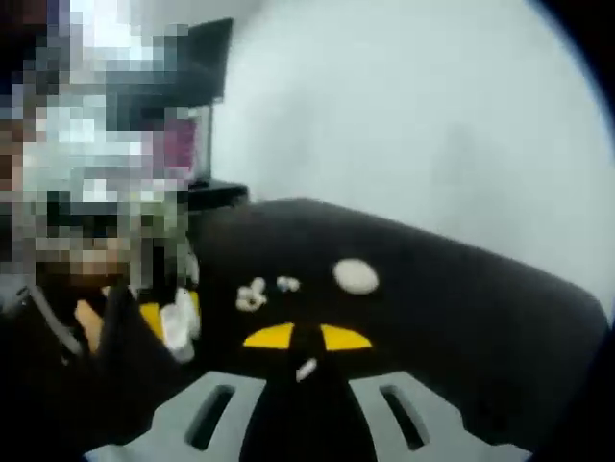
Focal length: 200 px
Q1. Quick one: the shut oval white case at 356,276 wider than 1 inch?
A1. Yes.

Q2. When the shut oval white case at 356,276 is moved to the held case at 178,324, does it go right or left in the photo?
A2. Left.

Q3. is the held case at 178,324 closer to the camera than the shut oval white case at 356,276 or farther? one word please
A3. Closer.

